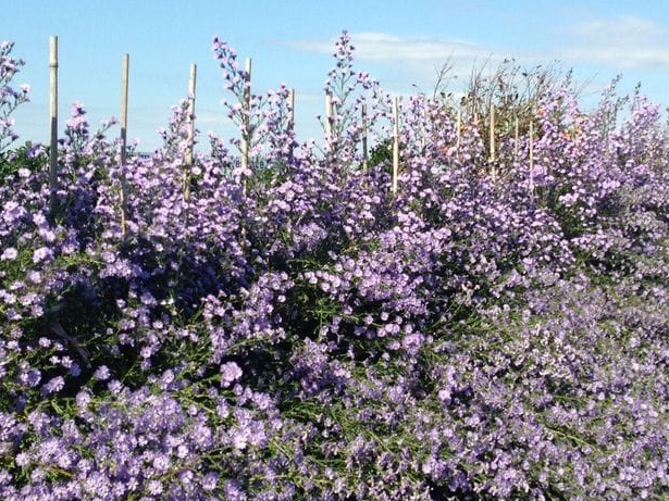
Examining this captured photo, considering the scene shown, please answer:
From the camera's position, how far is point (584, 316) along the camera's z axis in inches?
191

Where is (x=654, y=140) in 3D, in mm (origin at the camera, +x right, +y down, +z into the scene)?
(3379, -1155, 9635)

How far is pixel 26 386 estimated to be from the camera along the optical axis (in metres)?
2.73

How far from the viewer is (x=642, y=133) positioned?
9.28 meters

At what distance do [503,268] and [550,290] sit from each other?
1.57 ft

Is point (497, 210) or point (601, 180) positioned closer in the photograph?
point (497, 210)

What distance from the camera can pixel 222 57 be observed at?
4.26 metres

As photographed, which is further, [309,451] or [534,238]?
[534,238]

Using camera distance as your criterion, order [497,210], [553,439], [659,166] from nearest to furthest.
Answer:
[553,439], [497,210], [659,166]

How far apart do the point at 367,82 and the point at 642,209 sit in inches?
130

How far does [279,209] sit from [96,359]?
1154 mm

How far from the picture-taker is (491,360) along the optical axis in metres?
4.13

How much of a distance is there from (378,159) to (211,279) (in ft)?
11.0

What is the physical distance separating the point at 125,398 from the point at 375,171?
2943mm

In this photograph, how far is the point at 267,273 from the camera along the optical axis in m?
3.73

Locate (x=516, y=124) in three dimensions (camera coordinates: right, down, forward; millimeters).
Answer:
(1551, -1075, 7838)

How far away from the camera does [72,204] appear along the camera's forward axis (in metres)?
3.52

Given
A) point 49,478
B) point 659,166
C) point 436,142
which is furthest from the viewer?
point 659,166

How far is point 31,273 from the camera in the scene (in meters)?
2.85

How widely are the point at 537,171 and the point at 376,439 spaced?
3.76 metres

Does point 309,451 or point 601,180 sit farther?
point 601,180

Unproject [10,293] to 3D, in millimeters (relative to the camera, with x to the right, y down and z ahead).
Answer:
(-936, 121, 2793)

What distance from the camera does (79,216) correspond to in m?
3.54
